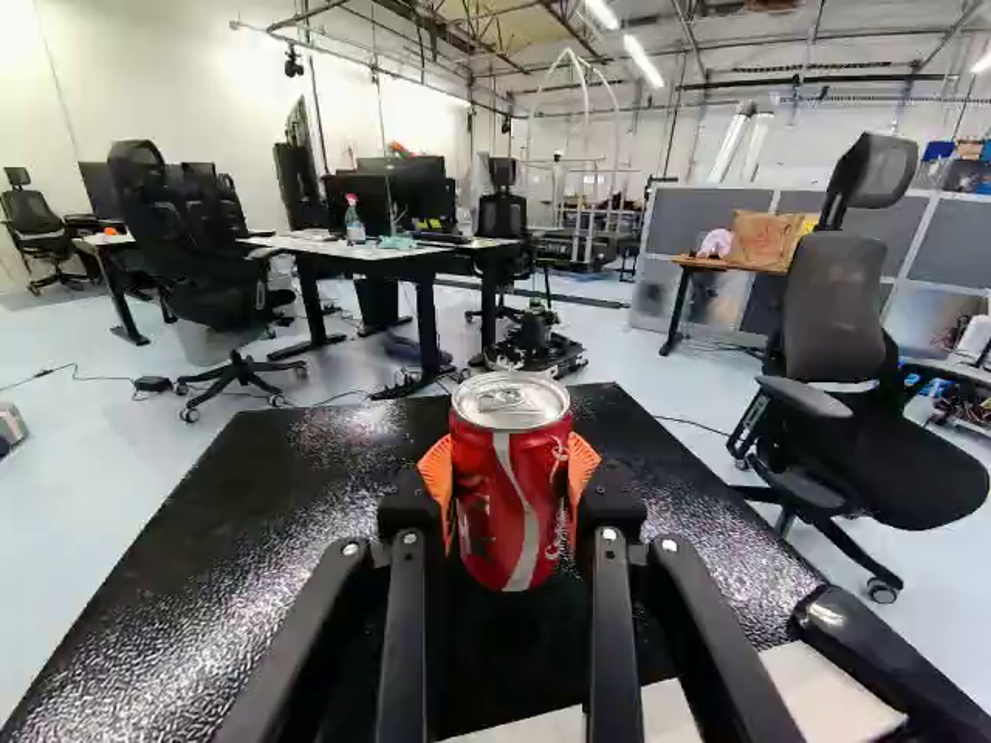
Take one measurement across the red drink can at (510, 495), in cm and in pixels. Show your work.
Real size ≈ 11.1 cm
Endpoints: (510, 372), (510, 590)
Apparent size = 590 - 372 = 218 px
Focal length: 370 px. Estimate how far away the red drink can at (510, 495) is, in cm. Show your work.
Distance = focal length · real size / apparent size = 370 · 11.1 / 218 = 18.8 cm
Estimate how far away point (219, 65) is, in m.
4.26
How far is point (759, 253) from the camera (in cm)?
233.0
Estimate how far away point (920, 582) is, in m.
1.13
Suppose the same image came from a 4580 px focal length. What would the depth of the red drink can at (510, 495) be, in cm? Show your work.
Distance = focal length · real size / apparent size = 4580 · 11.1 / 218 = 233.2 cm
